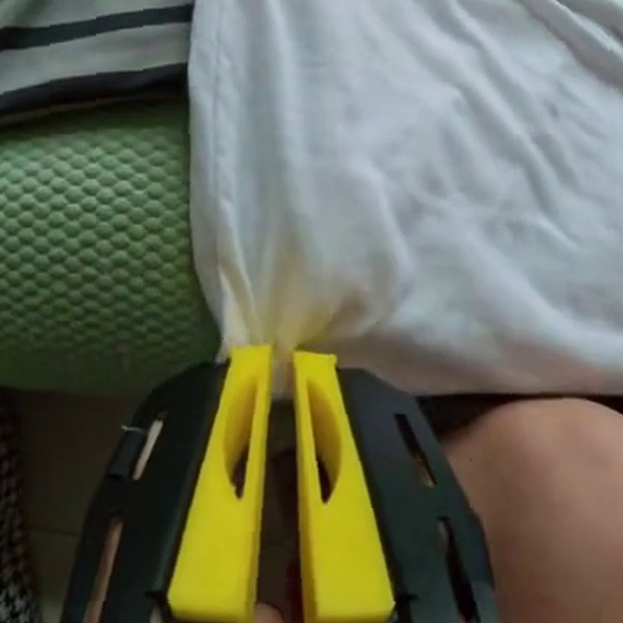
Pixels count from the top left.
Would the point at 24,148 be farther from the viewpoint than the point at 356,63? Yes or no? no
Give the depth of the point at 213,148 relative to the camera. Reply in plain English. I'd estimate 16.3 cm.
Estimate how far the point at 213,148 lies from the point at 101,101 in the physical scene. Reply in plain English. Around 6.0 cm.
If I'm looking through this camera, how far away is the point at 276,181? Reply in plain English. It's 16.5 cm away.
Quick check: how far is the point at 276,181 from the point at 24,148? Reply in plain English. Around 12.0 cm.
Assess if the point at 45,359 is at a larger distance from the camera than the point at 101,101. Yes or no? yes
